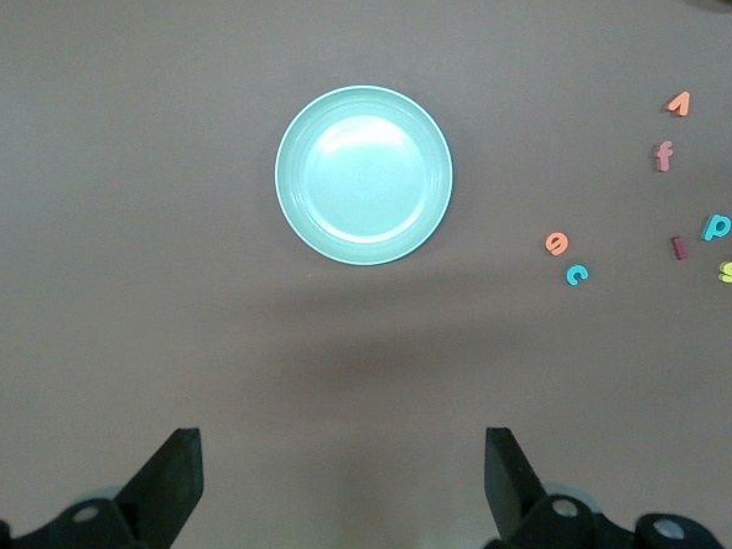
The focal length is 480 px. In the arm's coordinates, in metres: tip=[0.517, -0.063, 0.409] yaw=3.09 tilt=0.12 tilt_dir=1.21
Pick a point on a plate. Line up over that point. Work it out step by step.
Plate: pixel (364, 159)
Where the gripper would land: (379, 239)
Error right in the picture ≈ -0.015 m
Error up in the picture ≈ 0.091 m
Picture right, in the arm's axes = (cos(yaw), sin(yaw)) = (cos(3.09), sin(3.09)) = (-0.999, 0.052)
Picture up, in the arm's axes = (-sin(yaw), cos(yaw)) = (-0.052, -0.999)
Move = error right · picture right + error up · picture up = -0.015 · (-0.999, 0.052) + 0.091 · (-0.052, -0.999) = (0.010, -0.092) m
Target = tip + move = (0.517, -0.063) + (0.010, -0.092) = (0.527, -0.155) m
Distance to move = √(0.010² + (-0.092)²) = 0.093 m
Lined up before moving (within 0.02 m)? 0.093 ≥ 0.02, so no
